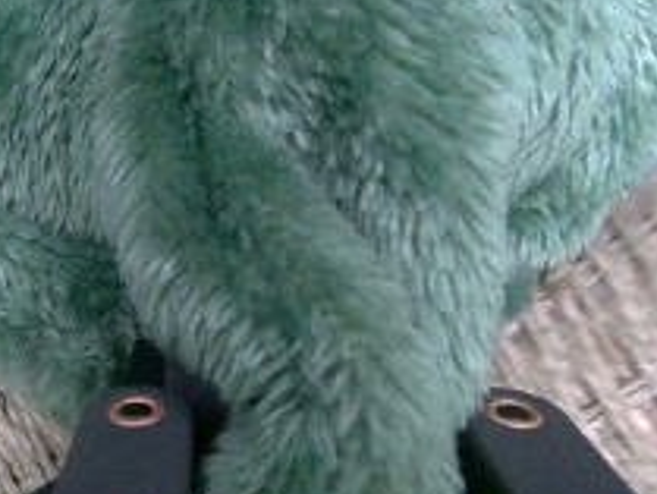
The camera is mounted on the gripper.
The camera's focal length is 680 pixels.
- what is distance of the fluffy green plush toy at 265,180 to the camera
Measure in cm.
- approximately 7.5 cm
- What's the depth of the surface at 356,379 in this frame in cm?
- approximately 6.8 cm
- I want to know how far the surface at 268,486 is from the camera. Measure in cm.
- approximately 6.6 cm
- From where this photo was taken, how far away is the surface at 441,250 in cm?
- approximately 7.7 cm
- Along the viewing direction, how far away is the surface at 466,1 in cm?
- approximately 8.2 cm
